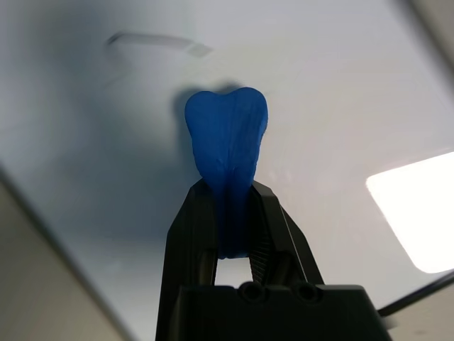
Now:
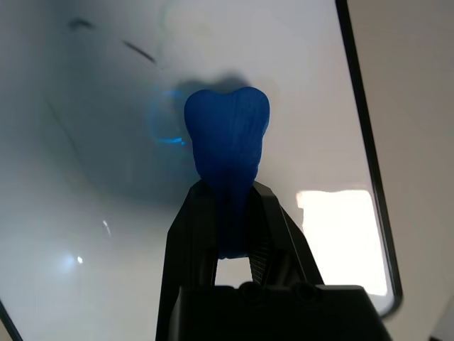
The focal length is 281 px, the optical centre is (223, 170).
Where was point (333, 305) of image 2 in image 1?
on the gripper
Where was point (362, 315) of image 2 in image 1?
on the gripper
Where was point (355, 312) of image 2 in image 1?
on the gripper
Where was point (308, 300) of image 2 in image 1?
on the gripper
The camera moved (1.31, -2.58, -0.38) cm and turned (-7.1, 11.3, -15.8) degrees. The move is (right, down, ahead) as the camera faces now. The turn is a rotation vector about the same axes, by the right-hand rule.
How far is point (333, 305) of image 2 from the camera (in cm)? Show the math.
Same point in image 1: it moves with the camera, so can't triangulate
Depth by eye ~ 6.3 cm
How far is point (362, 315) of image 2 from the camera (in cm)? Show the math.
Same point in image 1: it moves with the camera, so can't triangulate
Depth by eye ~ 6.3 cm
